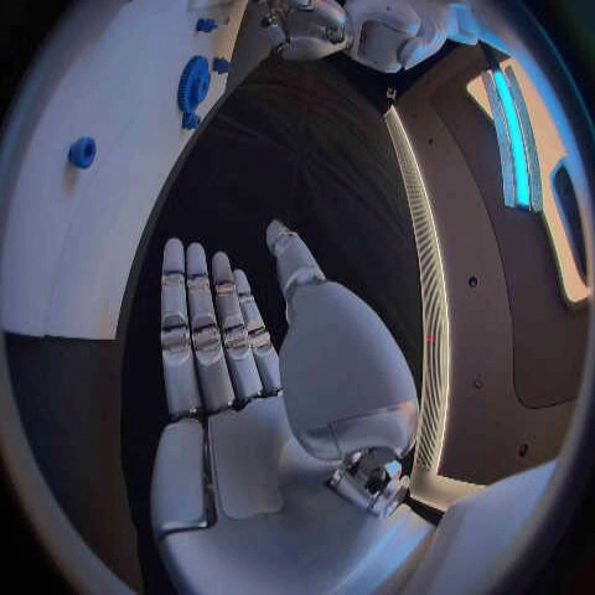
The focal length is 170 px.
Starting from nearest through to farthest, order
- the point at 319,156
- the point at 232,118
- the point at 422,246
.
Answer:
the point at 232,118
the point at 319,156
the point at 422,246

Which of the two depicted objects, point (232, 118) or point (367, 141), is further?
point (367, 141)

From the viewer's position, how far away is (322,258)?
2.416 feet

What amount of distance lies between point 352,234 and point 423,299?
30.67 inches

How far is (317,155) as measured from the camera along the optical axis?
847 mm

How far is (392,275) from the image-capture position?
0.978 metres

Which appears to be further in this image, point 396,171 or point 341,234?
point 396,171

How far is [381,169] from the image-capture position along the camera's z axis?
4.035 ft

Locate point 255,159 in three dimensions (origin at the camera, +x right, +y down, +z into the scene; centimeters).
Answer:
(-16.5, -48.6, 62.9)

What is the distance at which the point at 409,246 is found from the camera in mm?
1186

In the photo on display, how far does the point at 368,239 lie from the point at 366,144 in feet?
3.002

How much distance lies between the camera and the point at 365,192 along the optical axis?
3.307ft

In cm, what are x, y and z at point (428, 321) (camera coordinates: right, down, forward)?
(100.7, 14.1, 101.8)

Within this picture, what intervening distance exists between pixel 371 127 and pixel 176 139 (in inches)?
83.88

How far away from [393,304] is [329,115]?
124.6 cm

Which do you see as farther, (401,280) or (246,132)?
(401,280)

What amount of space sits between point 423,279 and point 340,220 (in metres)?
0.876

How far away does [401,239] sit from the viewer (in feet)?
3.711

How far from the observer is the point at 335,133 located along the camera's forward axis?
1.000 metres

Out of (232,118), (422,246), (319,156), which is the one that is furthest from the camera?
(422,246)

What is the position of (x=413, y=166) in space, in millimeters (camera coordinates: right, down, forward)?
(1300, -1148, 1341)

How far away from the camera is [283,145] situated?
0.728 metres

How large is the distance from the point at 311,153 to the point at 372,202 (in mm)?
508
